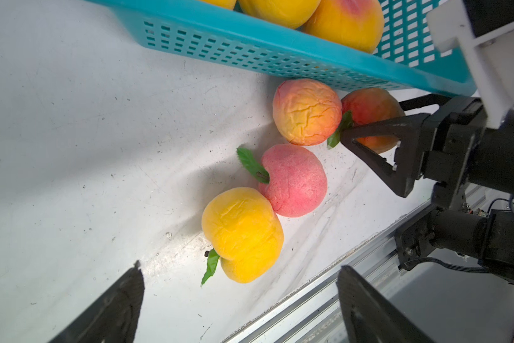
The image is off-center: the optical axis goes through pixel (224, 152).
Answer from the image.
Could you estimate how far the pink peach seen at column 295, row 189 is from the gripper's fingertips in each direction? Please give signed x, y, z in inches, where the axes are x right, y down, z forward.
Answer: (2.3, -0.8, 4.0)
